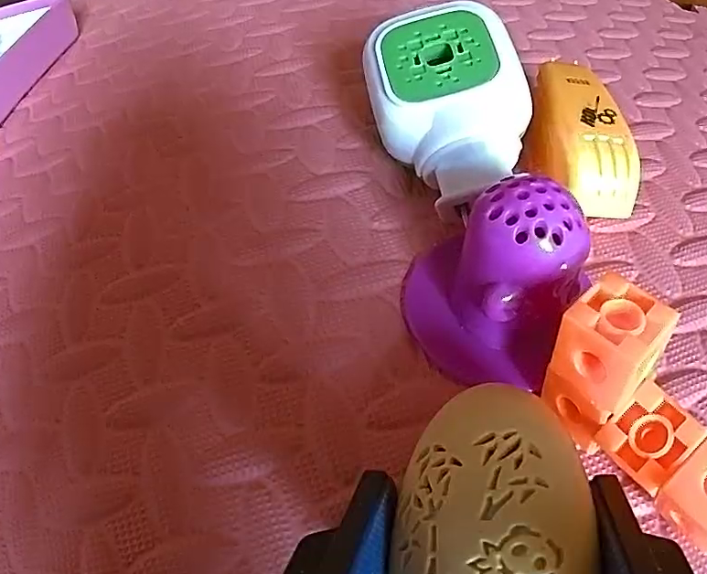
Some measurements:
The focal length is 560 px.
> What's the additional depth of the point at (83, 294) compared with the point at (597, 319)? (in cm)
6.2 centimeters.
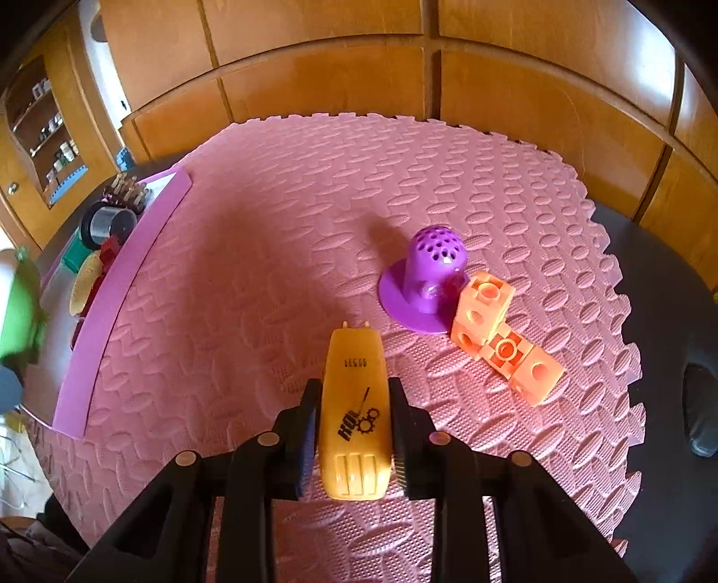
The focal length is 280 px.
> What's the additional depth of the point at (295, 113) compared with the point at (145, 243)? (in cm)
18.1 centimeters.
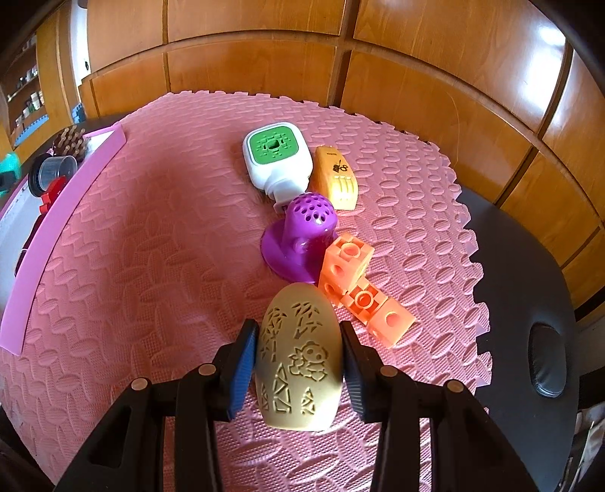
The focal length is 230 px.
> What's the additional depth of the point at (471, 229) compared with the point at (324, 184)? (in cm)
4.7 centimeters.
